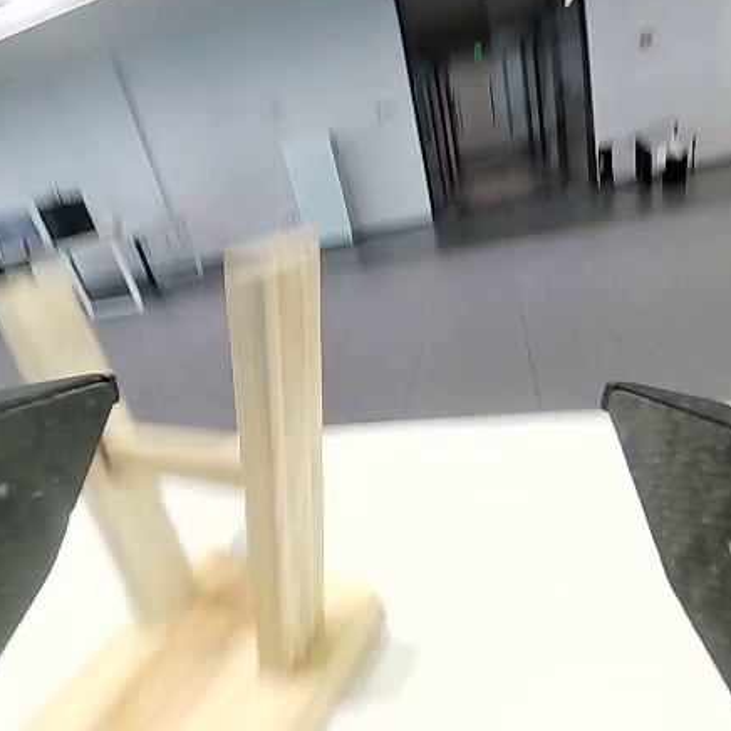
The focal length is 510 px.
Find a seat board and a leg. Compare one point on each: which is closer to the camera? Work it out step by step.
Seat board: pixel (208, 671), depth ≈ 29.0 cm
Leg: pixel (279, 448), depth ≈ 21.3 cm
Comparison: 21.3 < 29.0
Closer to the camera: leg
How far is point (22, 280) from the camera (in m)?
0.24
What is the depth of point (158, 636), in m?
0.32
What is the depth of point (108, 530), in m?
0.29
